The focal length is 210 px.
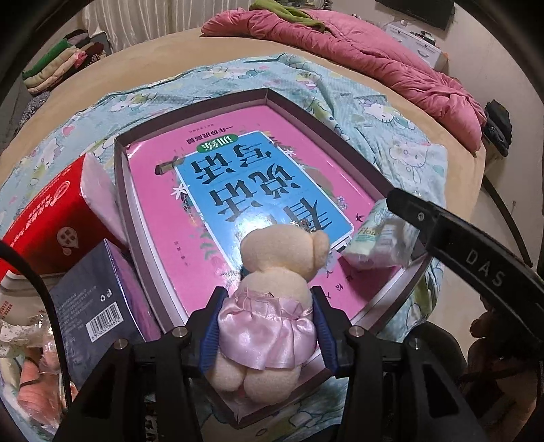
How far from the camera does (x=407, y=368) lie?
0.168 ft

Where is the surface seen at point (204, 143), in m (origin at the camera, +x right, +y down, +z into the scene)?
(-0.077, -0.111, 0.219)

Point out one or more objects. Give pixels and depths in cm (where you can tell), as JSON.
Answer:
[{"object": "pink book", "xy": [238, 177], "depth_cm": 19.8}, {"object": "pack", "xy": [381, 245], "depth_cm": 14.0}, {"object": "shallow dark box", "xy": [190, 116], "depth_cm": 22.7}, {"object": "dark blue carton", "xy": [88, 299]}, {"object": "red tissue box", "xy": [51, 218]}, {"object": "cream plush bear", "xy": [272, 306], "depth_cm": 9.3}]

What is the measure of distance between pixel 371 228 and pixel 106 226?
19.3 centimetres

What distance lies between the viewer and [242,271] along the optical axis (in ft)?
0.517

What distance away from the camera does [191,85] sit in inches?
12.33

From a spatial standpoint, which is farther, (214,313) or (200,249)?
(200,249)

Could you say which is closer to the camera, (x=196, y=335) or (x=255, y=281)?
(x=196, y=335)

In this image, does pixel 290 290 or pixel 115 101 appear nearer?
pixel 290 290

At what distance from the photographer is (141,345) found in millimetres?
66

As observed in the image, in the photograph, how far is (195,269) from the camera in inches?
6.08

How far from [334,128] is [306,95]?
0.324 ft

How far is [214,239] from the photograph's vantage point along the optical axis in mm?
167

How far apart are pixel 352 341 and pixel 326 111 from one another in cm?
28.2

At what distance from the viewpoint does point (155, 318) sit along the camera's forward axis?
10.5 centimetres

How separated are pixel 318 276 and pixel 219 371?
105 mm

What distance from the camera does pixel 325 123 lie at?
24.3cm

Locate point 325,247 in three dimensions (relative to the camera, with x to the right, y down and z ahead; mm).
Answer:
(31, 5, 113)
